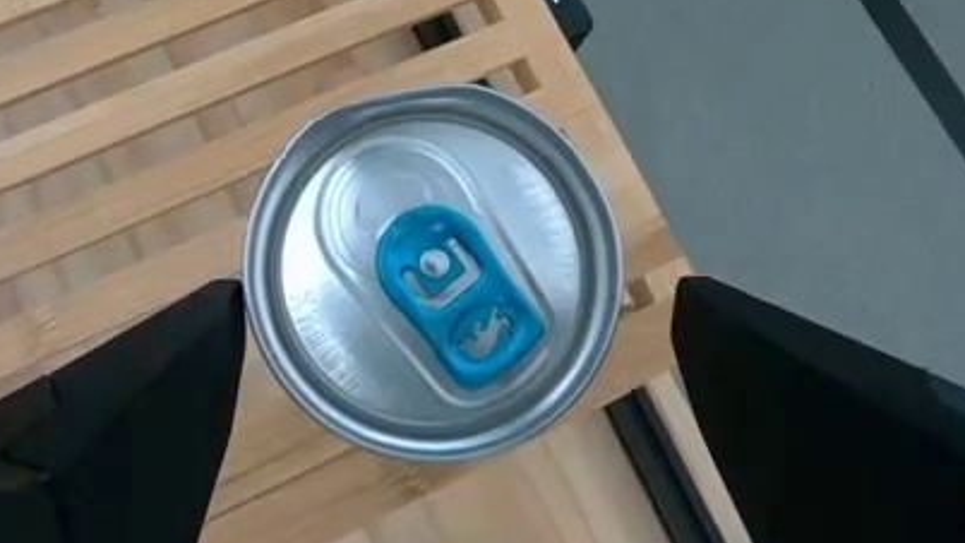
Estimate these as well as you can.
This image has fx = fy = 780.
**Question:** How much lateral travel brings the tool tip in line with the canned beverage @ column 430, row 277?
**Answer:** 0.2 inches to the left.

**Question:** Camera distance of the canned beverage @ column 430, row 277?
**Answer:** 4.1 inches.

